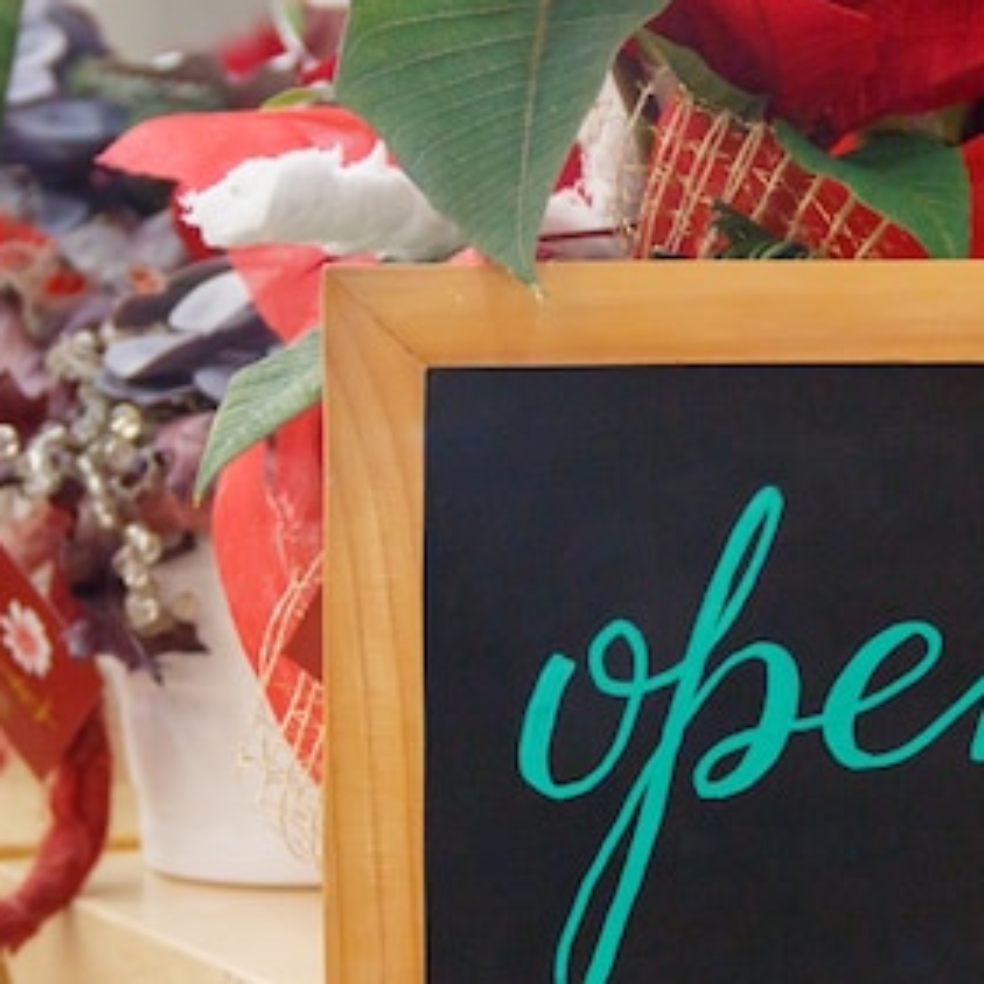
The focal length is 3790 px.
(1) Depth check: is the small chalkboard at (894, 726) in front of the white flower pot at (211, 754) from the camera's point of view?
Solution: Yes
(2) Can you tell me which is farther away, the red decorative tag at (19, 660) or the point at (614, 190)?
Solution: The red decorative tag at (19, 660)
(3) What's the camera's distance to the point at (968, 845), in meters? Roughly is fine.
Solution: 0.83 m
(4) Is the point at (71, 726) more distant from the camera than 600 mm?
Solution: Yes
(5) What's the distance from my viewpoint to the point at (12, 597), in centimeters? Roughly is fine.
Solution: 113 cm
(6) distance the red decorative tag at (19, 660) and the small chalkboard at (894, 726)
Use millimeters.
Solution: 378 mm
